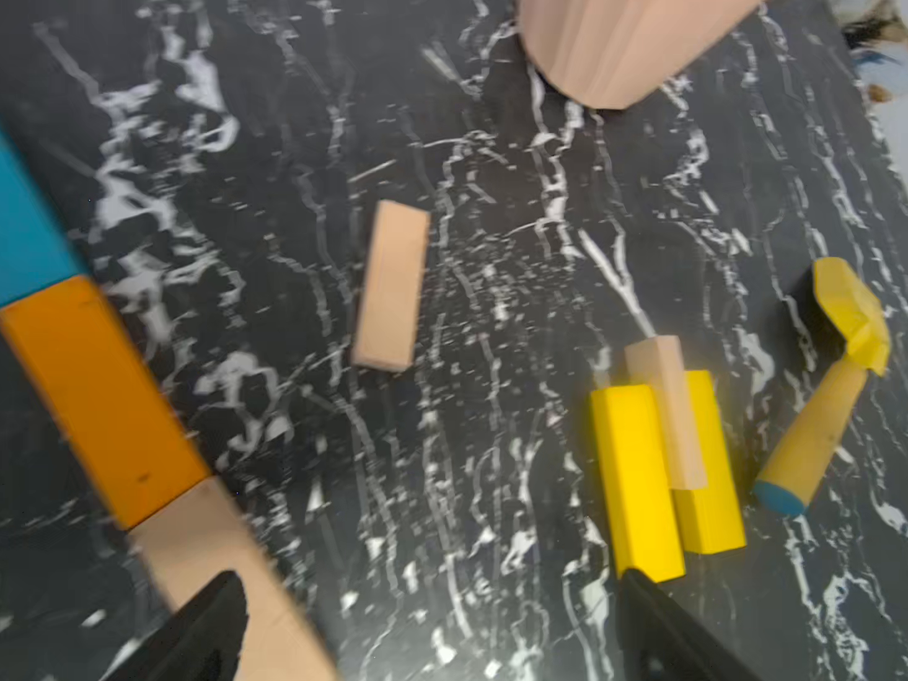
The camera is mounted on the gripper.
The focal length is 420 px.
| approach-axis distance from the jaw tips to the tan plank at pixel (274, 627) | 3.1 cm |
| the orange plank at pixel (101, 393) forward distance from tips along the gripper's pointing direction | 6.8 cm |
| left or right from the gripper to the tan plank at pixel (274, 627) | left |
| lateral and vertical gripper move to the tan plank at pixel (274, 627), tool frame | left: 5.7 cm; down: 6.2 cm |
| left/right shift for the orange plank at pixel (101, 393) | left: 12.0 cm |
